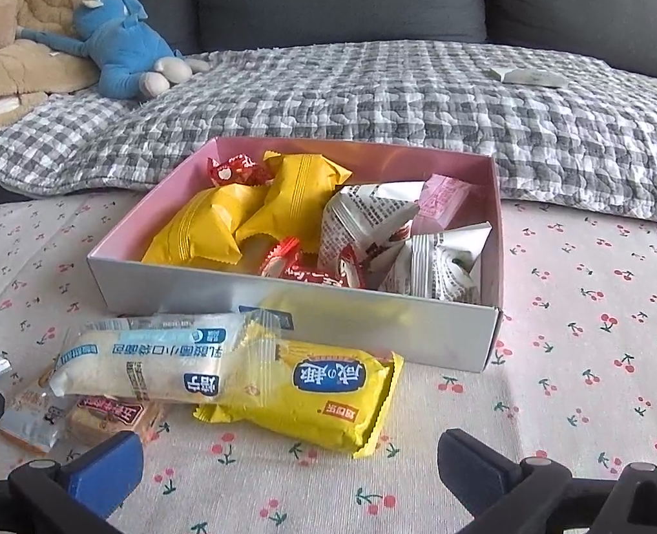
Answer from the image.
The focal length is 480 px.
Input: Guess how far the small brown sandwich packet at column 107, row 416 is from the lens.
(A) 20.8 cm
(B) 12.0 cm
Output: A
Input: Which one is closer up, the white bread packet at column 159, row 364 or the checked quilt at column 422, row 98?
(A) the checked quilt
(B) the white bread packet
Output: B
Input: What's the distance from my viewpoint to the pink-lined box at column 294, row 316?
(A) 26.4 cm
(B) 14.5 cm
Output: A
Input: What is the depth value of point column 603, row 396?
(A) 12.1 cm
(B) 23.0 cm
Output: B
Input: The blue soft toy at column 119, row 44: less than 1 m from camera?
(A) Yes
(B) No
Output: A
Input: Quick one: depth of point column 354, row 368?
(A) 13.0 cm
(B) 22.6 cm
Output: B
